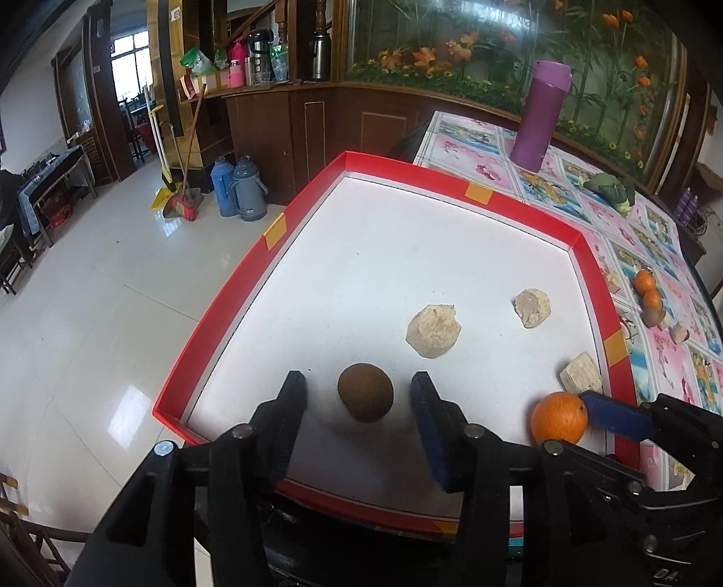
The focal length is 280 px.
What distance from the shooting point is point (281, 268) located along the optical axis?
0.178 m

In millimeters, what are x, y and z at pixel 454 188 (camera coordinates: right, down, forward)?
(92, -113, 241)

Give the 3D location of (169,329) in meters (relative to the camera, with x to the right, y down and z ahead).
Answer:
(-0.846, 0.107, 1.035)

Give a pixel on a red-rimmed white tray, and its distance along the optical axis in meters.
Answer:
(479, 194), 0.236 meters

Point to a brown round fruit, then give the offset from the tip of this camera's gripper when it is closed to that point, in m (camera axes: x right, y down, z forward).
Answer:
[365,392], offset (0.003, 0.002, -0.017)

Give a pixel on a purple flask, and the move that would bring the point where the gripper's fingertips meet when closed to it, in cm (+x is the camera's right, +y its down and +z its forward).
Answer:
[540, 115], offset (30.6, -35.4, 18.0)

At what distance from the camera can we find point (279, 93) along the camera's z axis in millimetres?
1027

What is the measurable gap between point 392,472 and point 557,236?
0.273 metres

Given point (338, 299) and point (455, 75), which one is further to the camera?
point (455, 75)

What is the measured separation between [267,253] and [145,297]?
56.18 inches

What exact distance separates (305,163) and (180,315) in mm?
1027

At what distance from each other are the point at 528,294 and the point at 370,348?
11.1cm

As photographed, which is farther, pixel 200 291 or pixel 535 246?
pixel 200 291

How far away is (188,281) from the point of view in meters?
1.213

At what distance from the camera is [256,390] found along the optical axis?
0.128 m

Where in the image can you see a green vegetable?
[610, 188]

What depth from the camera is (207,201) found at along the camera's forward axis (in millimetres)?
1669

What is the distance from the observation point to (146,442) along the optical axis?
28.51 inches

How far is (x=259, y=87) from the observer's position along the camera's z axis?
41.14 inches

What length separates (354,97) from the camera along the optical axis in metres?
1.101

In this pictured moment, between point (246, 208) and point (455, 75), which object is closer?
point (455, 75)
